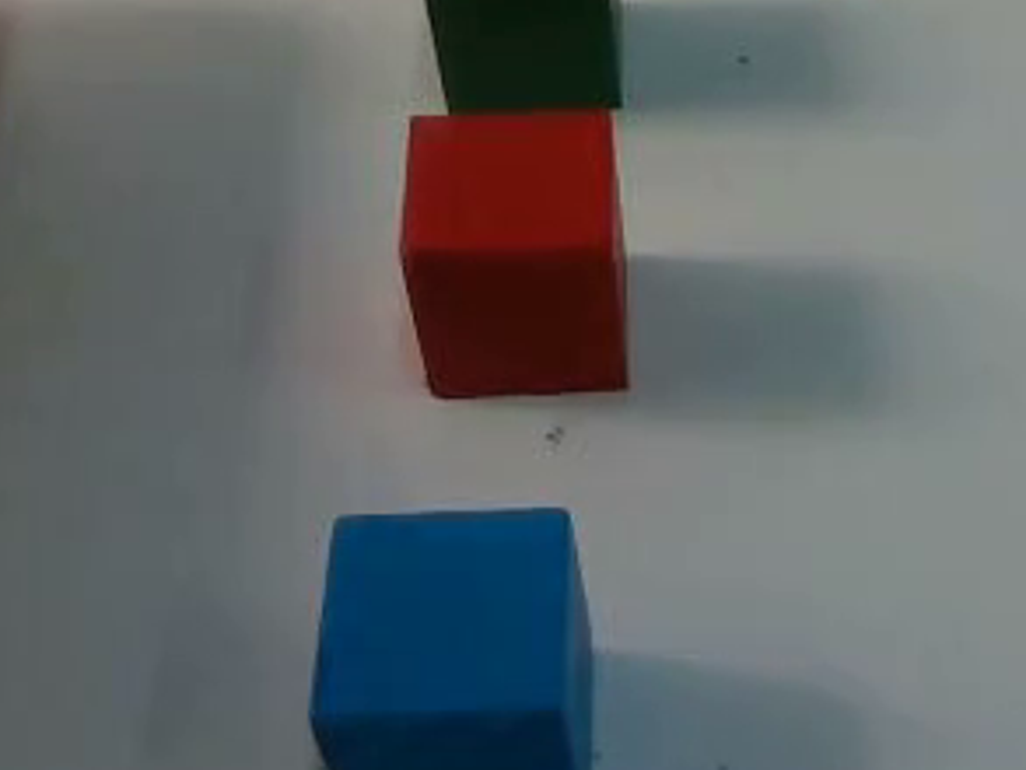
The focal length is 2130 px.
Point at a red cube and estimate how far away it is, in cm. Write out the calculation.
Location: (513, 246)
Opposite edges: (509, 117), (518, 394)
Size in pixels = √((518 − 509)² + (394 − 117)²) = 277 px
Real size ≈ 6.8 cm
Distance from the camera = focal length × real size / size in pixels = 2130 × 6.8 / 277 = 52.3 cm
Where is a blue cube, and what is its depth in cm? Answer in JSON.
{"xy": [456, 649], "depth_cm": 42.2}
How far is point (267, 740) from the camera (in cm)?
47.0
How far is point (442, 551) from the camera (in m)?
0.438
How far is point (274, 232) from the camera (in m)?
0.581
